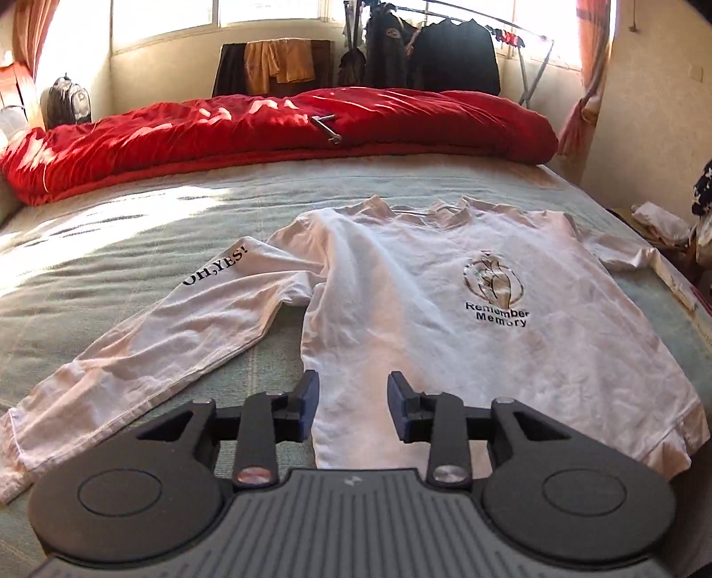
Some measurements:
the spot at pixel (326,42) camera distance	141.8 centimeters
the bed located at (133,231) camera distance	44.5 centimeters
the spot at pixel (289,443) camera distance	21.4 centimeters
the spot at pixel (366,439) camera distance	21.9 centimeters
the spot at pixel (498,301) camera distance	34.5 centimeters
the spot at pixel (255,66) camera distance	137.0 centimeters
